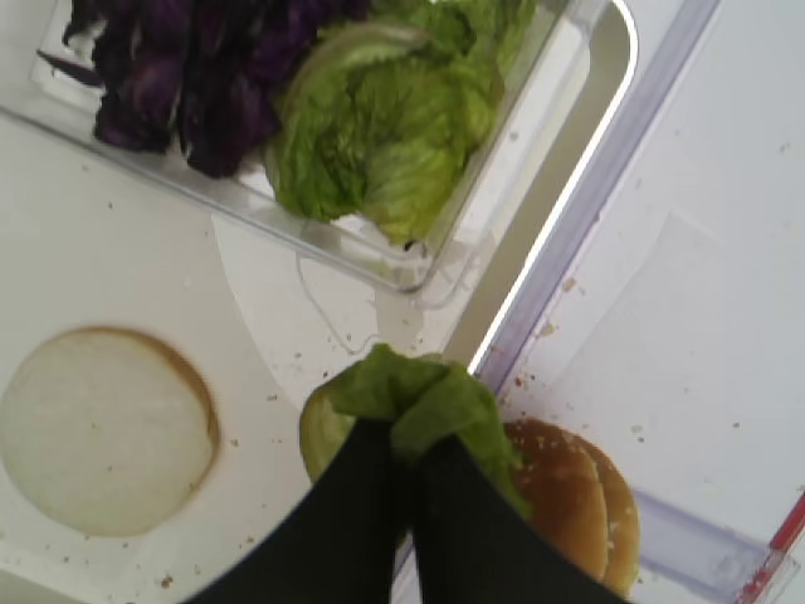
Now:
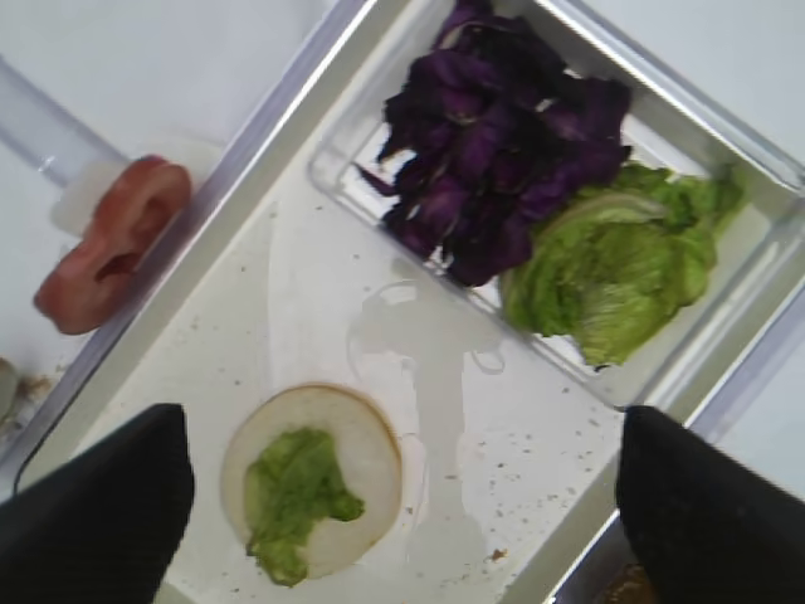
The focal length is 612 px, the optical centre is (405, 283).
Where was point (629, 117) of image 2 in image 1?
out of view
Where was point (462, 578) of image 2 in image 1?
hidden
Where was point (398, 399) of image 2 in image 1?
[186, 326]
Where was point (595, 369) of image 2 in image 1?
[404, 247]
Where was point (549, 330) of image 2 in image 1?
[320, 213]
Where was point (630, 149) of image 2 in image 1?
out of view
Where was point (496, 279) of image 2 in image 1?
[260, 165]
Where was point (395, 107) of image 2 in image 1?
out of view
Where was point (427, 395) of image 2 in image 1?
[218, 315]
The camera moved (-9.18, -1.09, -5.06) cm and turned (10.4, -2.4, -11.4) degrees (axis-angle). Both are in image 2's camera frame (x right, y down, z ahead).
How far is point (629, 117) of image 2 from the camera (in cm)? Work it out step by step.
Match in image 1: out of view, so can't triangulate
Depth ≈ 31.8 cm
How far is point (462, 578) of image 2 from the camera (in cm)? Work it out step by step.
Match in image 1: hidden, so can't triangulate
Depth ≈ 33.2 cm
